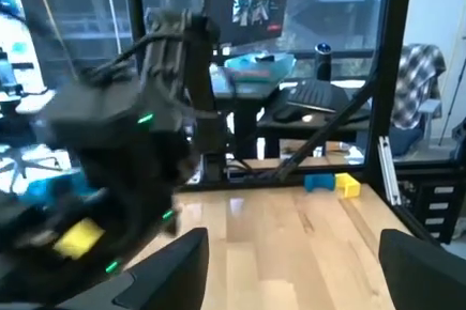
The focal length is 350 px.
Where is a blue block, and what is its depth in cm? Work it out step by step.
Pixel: (321, 181)
Endpoints: (304, 183), (334, 183)
Size in pixels = 334 − 304 = 30 px
Actual size ≈ 6.6 cm
Distance from the camera = focal length × actual size / size in pixels = 350 × 6.6 / 30 = 77.0 cm
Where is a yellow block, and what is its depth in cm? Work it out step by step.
Pixel: (78, 239)
Endpoints: (69, 230), (89, 249)
Size in pixels = √((89 − 69)² + (249 − 230)²) = 28 px
Actual size ≈ 1.8 cm
Distance from the camera = focal length × actual size / size in pixels = 350 × 1.8 / 28 = 22.5 cm
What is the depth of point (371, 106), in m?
0.738
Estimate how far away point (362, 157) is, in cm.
86.4
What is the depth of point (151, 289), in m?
0.067
